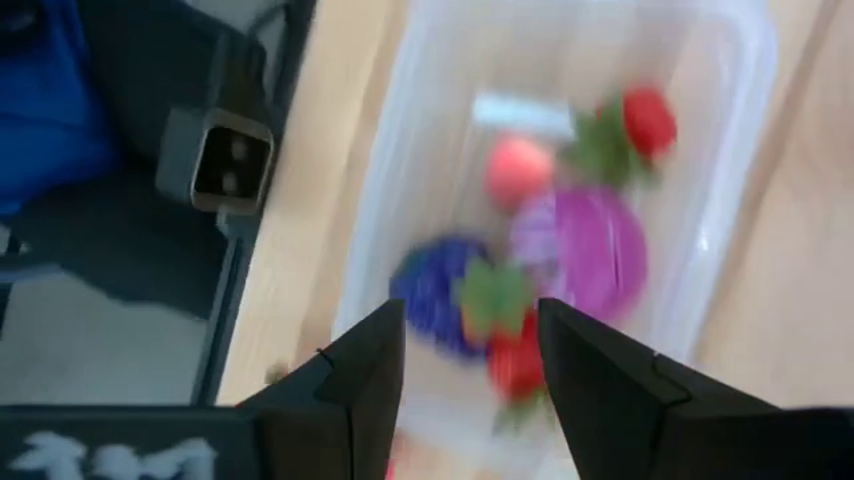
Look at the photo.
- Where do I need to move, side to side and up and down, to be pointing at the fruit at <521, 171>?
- It needs 3.0 cm right and 1.8 cm up.
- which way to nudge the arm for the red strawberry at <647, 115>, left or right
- The answer is right.
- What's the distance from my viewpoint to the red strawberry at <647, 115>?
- About 15.3 cm.
